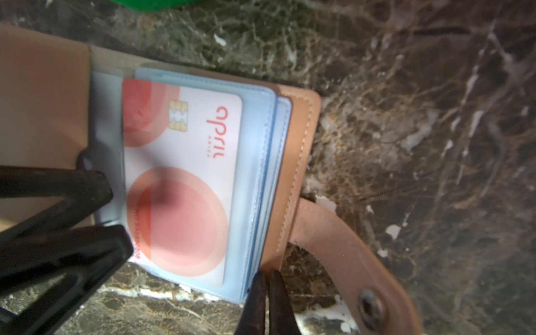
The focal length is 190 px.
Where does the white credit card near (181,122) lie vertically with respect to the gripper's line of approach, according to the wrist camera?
up by 2.8 inches
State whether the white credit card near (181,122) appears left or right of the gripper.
left
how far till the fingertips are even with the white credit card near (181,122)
approximately 0.5 inches
